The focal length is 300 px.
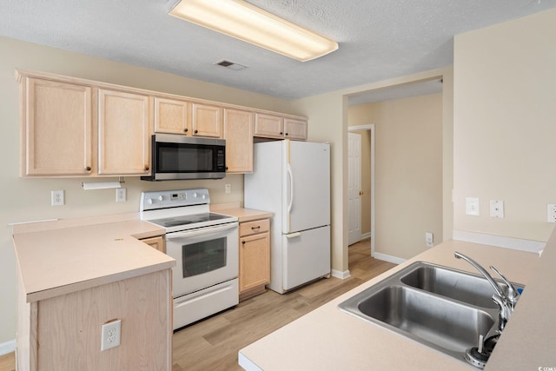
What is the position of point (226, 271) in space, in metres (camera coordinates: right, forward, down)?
(-0.49, 2.86, 0.82)

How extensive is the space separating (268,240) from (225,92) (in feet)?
5.80

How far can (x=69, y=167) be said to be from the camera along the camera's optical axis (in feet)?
7.18

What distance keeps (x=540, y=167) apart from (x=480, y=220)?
46 centimetres

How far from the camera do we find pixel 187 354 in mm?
2221

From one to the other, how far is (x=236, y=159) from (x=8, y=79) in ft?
6.29

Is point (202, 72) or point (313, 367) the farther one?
point (202, 72)

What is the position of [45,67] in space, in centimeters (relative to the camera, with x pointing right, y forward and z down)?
(-180, 232, -92)

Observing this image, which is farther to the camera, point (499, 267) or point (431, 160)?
point (431, 160)

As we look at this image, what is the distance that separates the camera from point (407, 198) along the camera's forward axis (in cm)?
426

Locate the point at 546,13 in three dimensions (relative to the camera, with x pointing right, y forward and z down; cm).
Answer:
(159, 177, -102)

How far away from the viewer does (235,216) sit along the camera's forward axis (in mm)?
2998

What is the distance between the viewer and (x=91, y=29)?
206cm

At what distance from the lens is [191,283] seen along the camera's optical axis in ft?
8.52

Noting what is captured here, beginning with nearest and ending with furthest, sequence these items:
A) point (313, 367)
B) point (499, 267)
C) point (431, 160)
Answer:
point (313, 367) → point (499, 267) → point (431, 160)

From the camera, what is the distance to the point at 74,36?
216 cm

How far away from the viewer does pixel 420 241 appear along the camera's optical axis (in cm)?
412

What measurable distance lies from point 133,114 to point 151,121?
15 cm

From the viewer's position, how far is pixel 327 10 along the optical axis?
180 cm

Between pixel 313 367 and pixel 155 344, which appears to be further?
pixel 155 344

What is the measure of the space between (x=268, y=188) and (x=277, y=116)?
2.92 ft

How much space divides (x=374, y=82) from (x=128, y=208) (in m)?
2.86

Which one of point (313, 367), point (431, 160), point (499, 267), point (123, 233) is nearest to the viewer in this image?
point (313, 367)
